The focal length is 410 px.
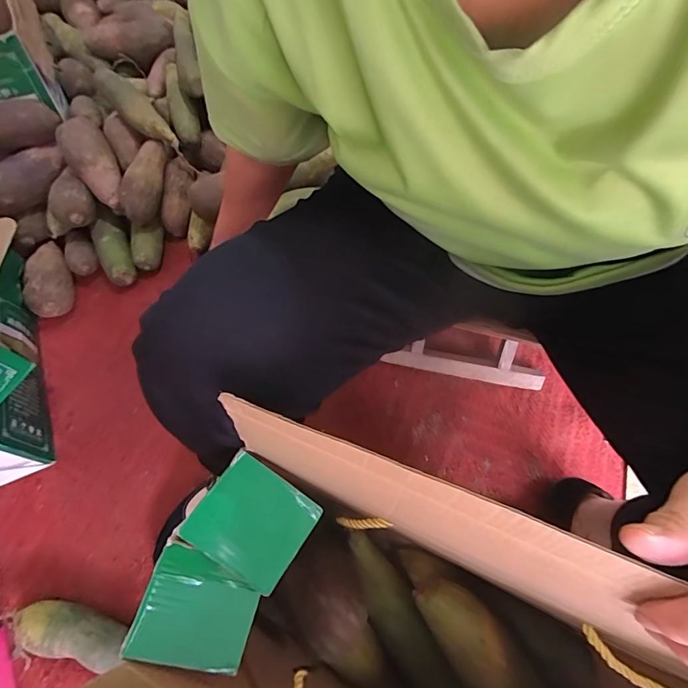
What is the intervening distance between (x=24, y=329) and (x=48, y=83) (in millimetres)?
466

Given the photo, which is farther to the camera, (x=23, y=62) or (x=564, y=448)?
(x=23, y=62)

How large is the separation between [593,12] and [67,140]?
0.851 metres

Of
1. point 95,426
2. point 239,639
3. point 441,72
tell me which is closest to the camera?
point 441,72

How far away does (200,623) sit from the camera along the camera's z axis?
0.854 feet

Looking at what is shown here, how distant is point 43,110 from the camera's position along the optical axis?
76.6 centimetres

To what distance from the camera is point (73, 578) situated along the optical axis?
1.867 ft

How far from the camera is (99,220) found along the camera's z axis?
30.23 inches

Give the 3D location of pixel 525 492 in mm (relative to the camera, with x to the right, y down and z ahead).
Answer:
(264, 217, 600)

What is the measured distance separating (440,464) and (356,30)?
0.554 metres

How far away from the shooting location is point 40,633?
0.500m

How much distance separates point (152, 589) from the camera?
0.255 m

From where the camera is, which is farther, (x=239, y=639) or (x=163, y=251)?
(x=163, y=251)

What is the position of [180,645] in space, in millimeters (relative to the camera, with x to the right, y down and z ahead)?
(-99, 183, 250)

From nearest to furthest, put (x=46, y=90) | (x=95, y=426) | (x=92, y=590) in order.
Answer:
(x=92, y=590) < (x=95, y=426) < (x=46, y=90)

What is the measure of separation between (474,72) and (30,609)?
73.2 centimetres

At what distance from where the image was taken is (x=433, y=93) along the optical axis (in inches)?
8.40

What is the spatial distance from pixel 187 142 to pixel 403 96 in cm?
69.5

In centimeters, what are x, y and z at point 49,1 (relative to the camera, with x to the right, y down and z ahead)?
(-76.4, -88.8, 106.8)

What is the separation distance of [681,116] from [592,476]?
1.902 ft

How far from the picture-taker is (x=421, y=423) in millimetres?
648

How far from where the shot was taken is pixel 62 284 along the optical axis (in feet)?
2.384

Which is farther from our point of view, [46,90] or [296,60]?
[46,90]
